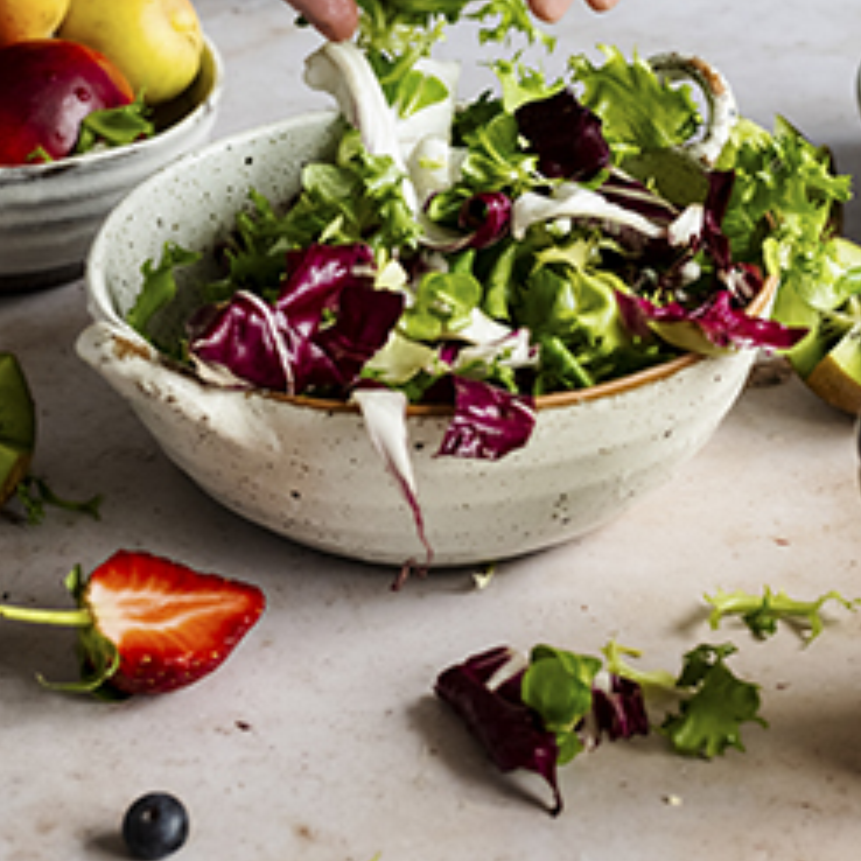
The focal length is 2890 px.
Does a 2 in opening suffice to grasp the strawberry at pixel x=159, y=621 across its width? True or false? -> True
Can you tell how far the mixed salad greens at pixel x=495, y=190 is from the camera? Answer in inches. Just the number. -> 28.2
How far into the scene is the bowl of salad greens at pixel x=460, y=299, counting from the camera? Answer in inches. Just the number. -> 26.1
